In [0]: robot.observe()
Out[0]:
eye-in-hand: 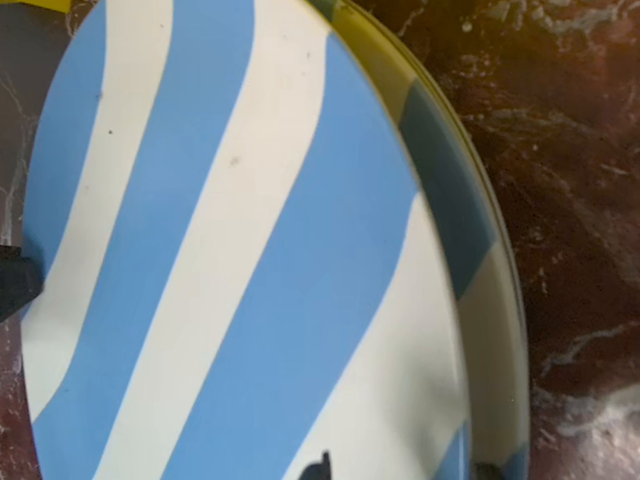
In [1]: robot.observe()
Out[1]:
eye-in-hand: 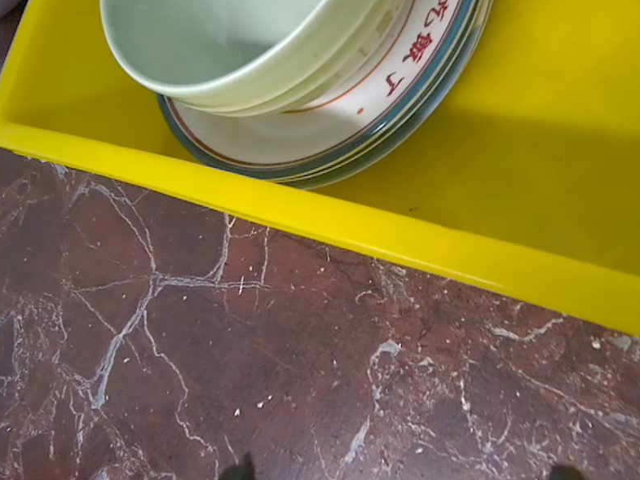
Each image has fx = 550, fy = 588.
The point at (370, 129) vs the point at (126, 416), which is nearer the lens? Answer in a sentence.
The nearer one is the point at (370, 129).
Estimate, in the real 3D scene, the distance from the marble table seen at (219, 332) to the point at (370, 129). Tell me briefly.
Best guess: 14.6 cm.
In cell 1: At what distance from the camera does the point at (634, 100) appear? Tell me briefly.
Around 20.9 cm.
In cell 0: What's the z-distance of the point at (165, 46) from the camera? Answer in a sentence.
The point at (165, 46) sits about 16.3 cm away.
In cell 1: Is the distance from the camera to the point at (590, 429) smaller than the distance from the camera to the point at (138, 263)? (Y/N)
Y
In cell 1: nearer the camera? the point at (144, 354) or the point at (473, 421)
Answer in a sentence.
The point at (473, 421) is closer.
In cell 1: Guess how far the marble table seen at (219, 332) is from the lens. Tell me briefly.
Close to 32.0 cm.
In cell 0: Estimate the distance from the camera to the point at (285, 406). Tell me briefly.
14.7 cm from the camera.
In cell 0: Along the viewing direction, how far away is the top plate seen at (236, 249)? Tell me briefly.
15.5 cm.
